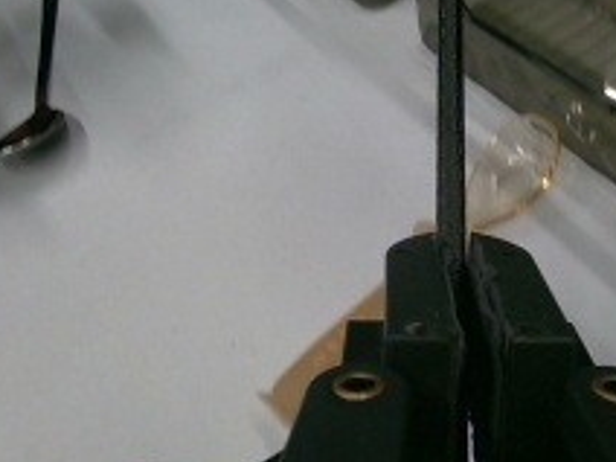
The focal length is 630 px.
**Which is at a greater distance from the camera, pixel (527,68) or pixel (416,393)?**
pixel (527,68)

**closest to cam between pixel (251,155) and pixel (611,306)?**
pixel (611,306)

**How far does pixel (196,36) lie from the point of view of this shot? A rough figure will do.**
13 in

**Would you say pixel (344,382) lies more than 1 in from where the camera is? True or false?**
true

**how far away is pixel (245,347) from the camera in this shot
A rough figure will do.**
8 in

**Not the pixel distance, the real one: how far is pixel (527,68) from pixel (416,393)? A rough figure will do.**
7 in

